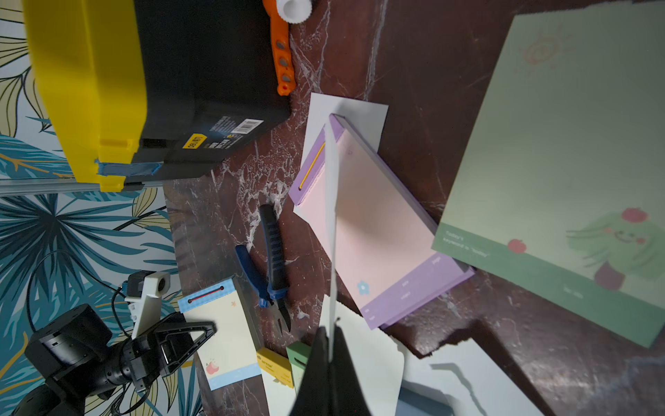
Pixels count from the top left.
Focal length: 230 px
Is the point at (x=328, y=360) or the point at (x=571, y=66) the nearer one?
The point at (x=328, y=360) is nearer the lens.
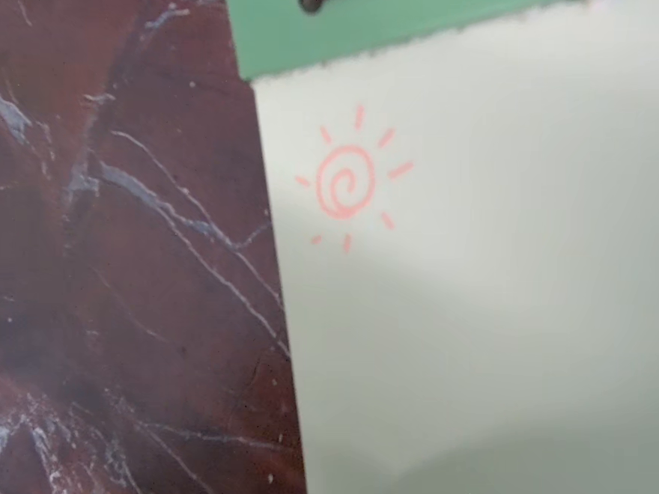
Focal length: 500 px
Is the point at (x=192, y=41) or the point at (x=593, y=346) the nearer one?
The point at (x=593, y=346) is nearer the lens.
